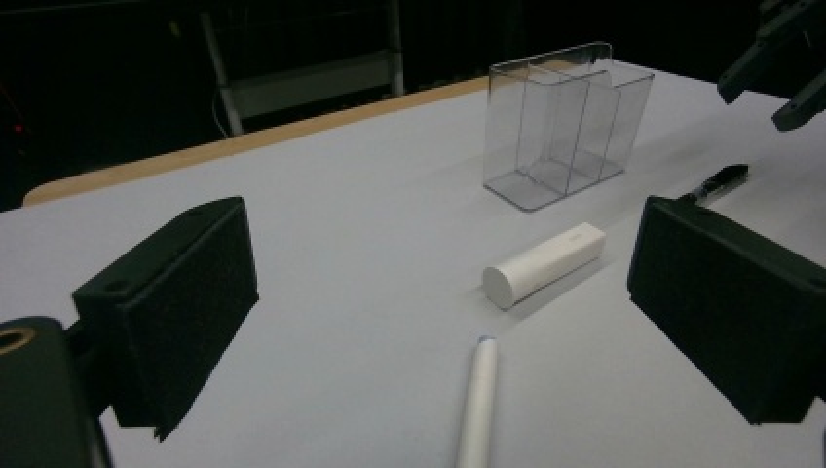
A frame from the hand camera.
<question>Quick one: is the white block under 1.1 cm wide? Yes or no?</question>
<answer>No.</answer>
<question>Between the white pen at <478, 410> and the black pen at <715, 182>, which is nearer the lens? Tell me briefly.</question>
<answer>Closer: the white pen</answer>
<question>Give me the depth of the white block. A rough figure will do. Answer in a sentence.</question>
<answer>I'd estimate 26 cm.</answer>
